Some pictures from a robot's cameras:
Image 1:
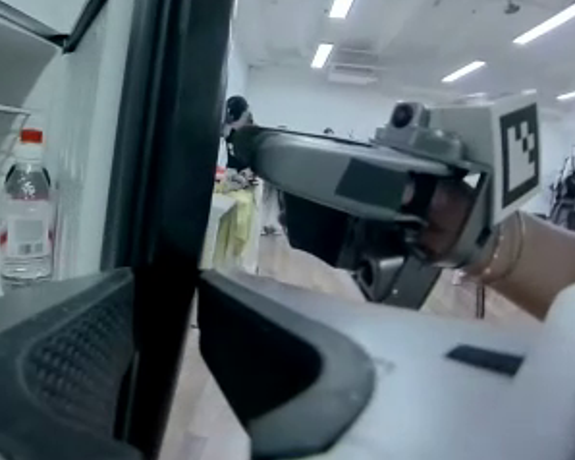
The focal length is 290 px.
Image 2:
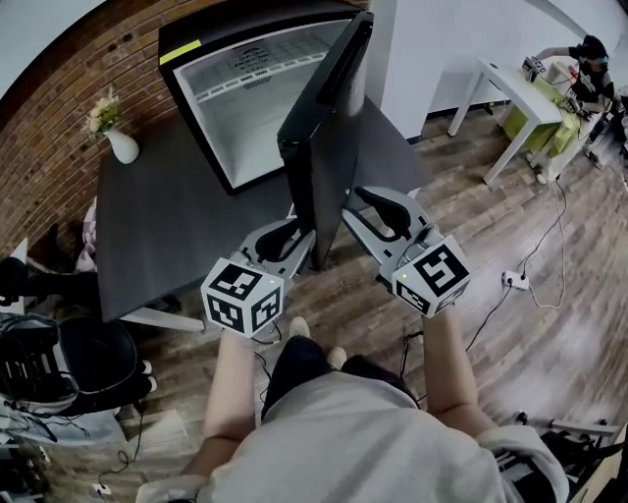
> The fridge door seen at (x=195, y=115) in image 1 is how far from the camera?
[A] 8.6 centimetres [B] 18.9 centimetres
A
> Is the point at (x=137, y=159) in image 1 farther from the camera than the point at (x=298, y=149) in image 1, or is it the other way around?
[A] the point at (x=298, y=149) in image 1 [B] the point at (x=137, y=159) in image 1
A
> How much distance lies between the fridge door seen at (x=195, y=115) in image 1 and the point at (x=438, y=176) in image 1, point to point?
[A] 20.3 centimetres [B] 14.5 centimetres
B
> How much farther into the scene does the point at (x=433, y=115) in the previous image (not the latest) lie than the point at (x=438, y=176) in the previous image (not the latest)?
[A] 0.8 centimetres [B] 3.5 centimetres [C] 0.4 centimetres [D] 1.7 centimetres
B
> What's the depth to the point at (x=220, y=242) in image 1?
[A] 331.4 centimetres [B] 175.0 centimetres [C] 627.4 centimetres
B
